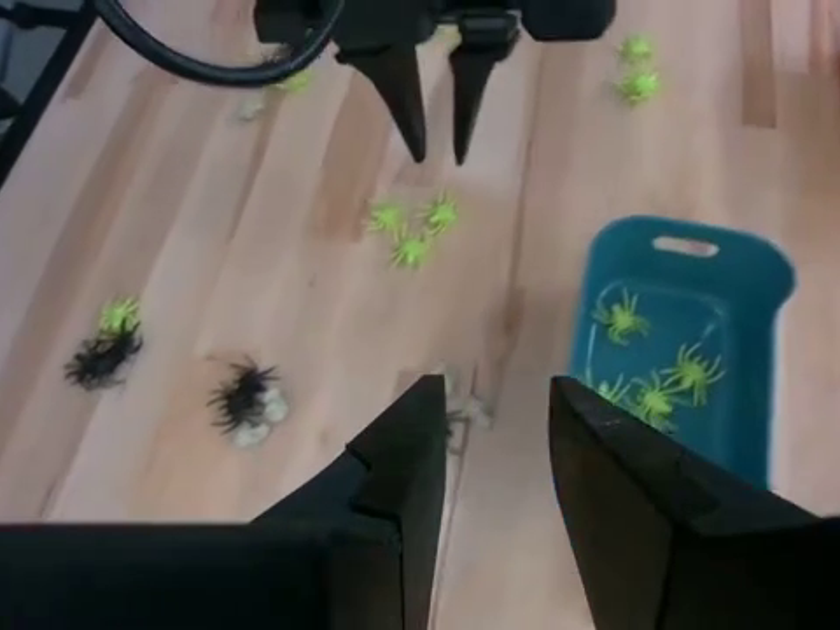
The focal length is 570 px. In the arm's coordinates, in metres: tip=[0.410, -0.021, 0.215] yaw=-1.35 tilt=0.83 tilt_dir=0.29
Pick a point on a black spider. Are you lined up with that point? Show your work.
Black spider: pixel (105, 350)
Where the gripper would land if it went straight down: (508, 528)
Error right in the image ~ -0.244 m
Error up in the image ~ 0.102 m
Image right, in the arm's axes = (cos(yaw), sin(yaw)) = (cos(-1.35), sin(-1.35)) = (0.219, -0.976)
Image up, in the arm's axes = (-sin(yaw), cos(yaw)) = (0.976, 0.219)
Move = error right * image right + error up * image up = -0.244 * (0.219, -0.976) + 0.102 * (0.976, 0.219) = (0.046, 0.260) m
Target = tip + move = (0.410, -0.021) + (0.046, 0.260) = (0.456, 0.239) m
Distance to move = sqrt(0.046**2 + 0.260**2) = 0.264 m
Lined up (within 0.02 m)? 0.264 >= 0.02, so no
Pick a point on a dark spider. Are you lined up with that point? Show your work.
Dark spider: pixel (238, 396)
Where the gripper would land if it went straight down: (508, 528)
Error right in the image ~ -0.155 m
Error up in the image ~ 0.073 m
Image right, in the arm's axes = (cos(yaw), sin(yaw)) = (cos(-1.35), sin(-1.35)) = (0.219, -0.976)
Image up, in the arm's axes = (-sin(yaw), cos(yaw)) = (0.976, 0.219)
Move = error right * image right + error up * image up = -0.155 * (0.219, -0.976) + 0.073 * (0.976, 0.219) = (0.037, 0.167) m
Target = tip + move = (0.410, -0.021) + (0.037, 0.167) = (0.447, 0.146) m
Distance to move = sqrt(0.037**2 + 0.167**2) = 0.171 m
Lined up (within 0.02 m)? 0.171 >= 0.02, so no
